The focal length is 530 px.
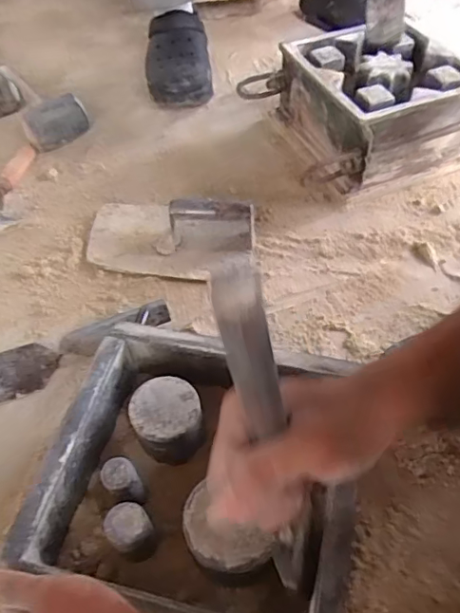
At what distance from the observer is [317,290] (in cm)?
67.3

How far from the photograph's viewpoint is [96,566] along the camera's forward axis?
1.366 feet

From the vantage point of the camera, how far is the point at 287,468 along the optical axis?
246 mm

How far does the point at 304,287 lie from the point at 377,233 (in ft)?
0.496

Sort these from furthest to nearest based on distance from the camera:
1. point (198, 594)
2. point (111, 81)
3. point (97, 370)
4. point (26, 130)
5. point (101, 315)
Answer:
1. point (111, 81)
2. point (26, 130)
3. point (101, 315)
4. point (97, 370)
5. point (198, 594)

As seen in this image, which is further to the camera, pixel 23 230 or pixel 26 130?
pixel 26 130

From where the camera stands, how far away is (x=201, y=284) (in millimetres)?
680

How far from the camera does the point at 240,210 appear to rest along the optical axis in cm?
66.7

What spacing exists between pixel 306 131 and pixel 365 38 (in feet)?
0.549

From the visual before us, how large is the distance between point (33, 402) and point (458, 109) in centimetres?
69.1

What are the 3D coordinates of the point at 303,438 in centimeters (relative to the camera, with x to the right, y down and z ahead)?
(3.5, 6.3, 25.1)

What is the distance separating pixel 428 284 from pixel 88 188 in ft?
1.696

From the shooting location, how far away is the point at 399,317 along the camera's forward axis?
64.9 centimetres

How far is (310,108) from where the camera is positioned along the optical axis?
829 mm

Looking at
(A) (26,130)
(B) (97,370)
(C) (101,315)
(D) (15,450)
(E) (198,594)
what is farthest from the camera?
(A) (26,130)

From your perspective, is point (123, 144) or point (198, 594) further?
point (123, 144)

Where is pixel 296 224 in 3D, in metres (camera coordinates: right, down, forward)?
(0.093, -0.116, 0.753)

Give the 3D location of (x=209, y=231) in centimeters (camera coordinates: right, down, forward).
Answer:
(-2.7, -10.2, 72.8)

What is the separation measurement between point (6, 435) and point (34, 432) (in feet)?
0.096

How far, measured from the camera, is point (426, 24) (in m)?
1.178

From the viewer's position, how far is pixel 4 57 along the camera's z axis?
1059mm

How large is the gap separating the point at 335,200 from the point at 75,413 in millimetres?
507

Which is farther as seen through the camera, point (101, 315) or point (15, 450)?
point (101, 315)
